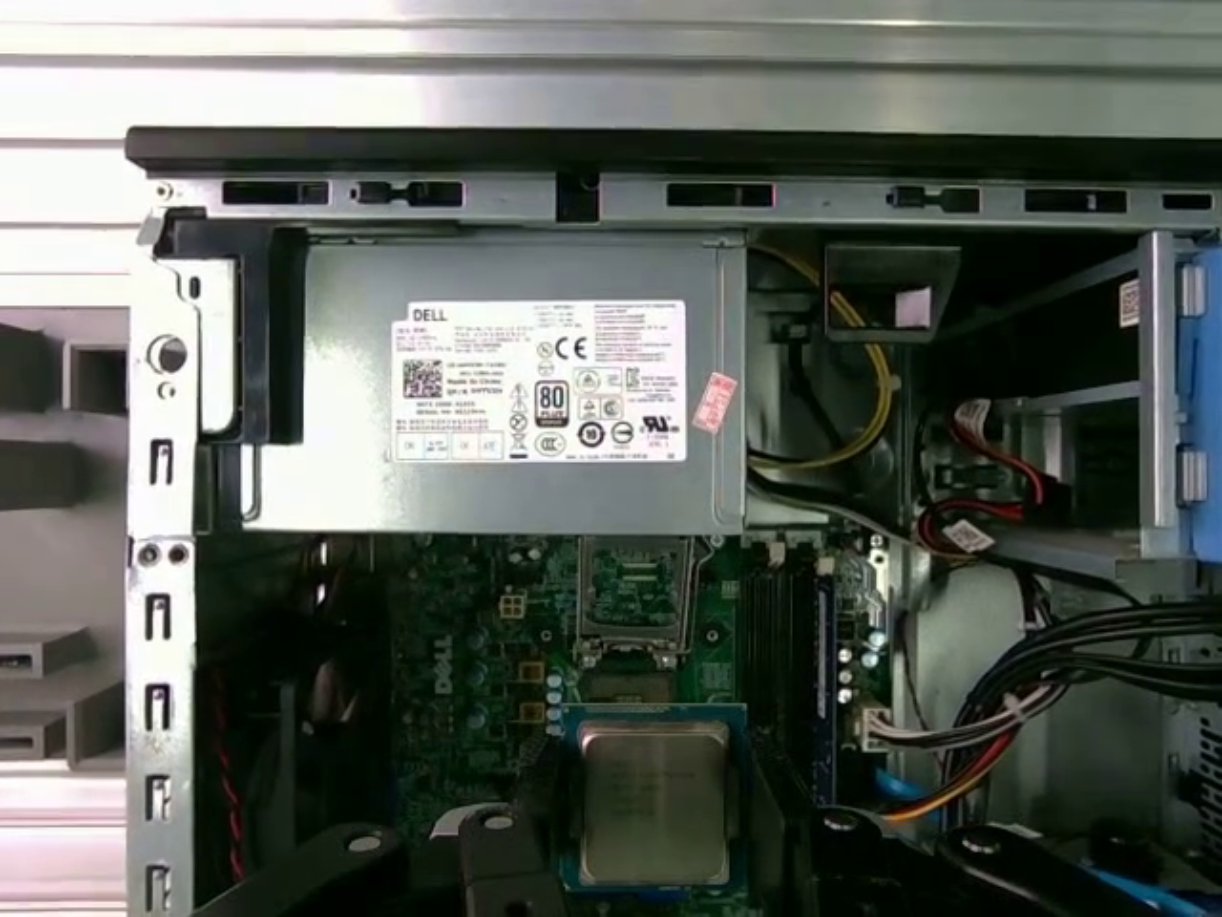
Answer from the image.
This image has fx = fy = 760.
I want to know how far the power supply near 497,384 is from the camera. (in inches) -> The camera is 7.8 in from the power supply near 497,384.
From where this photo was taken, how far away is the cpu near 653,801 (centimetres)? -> Looks like 14.9 cm.
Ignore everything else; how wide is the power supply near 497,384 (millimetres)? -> Close to 108 mm.
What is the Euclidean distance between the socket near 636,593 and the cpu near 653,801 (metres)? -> approx 0.193 m
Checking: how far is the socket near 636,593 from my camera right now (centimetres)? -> Around 34.1 cm.
